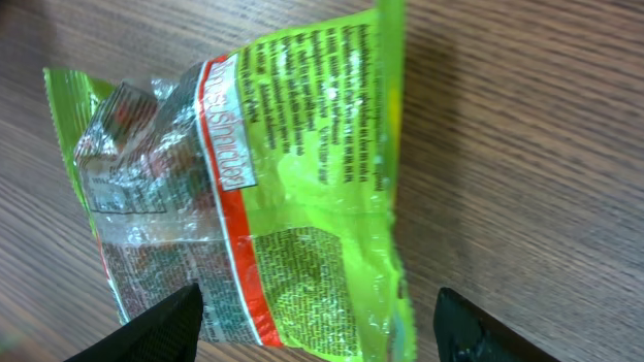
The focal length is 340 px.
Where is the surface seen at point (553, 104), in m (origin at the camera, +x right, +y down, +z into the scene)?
(0.077, -0.025, 0.111)

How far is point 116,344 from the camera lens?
6.1 cm

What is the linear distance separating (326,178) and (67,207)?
6.85 inches

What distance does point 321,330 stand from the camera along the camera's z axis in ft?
0.440

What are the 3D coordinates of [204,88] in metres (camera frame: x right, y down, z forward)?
(-0.040, -0.031, 0.112)

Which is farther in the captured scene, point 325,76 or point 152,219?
point 152,219

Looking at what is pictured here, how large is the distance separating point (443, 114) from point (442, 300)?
66 mm

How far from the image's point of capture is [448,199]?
128mm

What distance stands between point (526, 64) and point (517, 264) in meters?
0.071

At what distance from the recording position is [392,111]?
103 millimetres

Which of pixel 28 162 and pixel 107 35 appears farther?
pixel 28 162

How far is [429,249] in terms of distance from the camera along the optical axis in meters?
0.134

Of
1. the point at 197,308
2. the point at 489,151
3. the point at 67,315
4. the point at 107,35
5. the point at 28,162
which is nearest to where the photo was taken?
the point at 197,308

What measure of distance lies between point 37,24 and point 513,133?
23.0 centimetres

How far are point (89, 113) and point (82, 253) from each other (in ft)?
0.349

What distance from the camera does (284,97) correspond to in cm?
10.6

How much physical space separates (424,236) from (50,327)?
259mm

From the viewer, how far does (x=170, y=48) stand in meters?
0.149

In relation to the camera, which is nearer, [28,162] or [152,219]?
[152,219]

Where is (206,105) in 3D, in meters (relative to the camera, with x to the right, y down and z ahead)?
(-0.038, -0.025, 0.111)

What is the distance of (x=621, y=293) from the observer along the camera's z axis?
117mm

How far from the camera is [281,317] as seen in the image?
5.37 inches

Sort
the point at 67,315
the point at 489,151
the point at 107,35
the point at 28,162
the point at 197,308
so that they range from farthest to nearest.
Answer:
the point at 67,315
the point at 28,162
the point at 107,35
the point at 489,151
the point at 197,308
